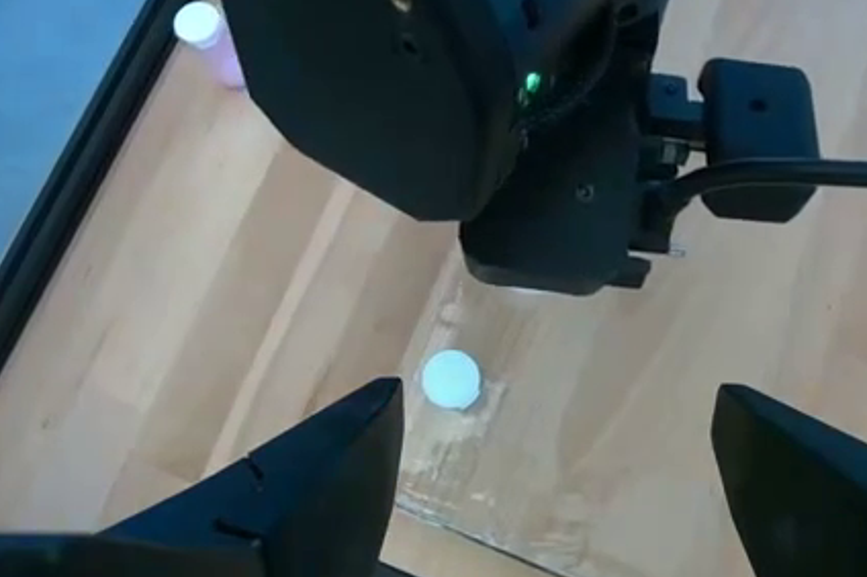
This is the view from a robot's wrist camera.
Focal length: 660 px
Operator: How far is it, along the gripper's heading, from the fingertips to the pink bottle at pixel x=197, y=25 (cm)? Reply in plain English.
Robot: Something like 32.6 cm.
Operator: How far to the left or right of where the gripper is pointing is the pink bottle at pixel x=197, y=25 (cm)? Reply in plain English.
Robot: 19.2 cm to the left, more or less.
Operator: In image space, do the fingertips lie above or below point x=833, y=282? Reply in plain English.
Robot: The fingertips appear below point x=833, y=282 in the picture.
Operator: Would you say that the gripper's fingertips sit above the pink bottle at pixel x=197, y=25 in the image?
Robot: No.
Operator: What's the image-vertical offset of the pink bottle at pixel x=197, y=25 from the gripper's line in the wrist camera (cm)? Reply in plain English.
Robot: Shift 7.5 cm up to line up.
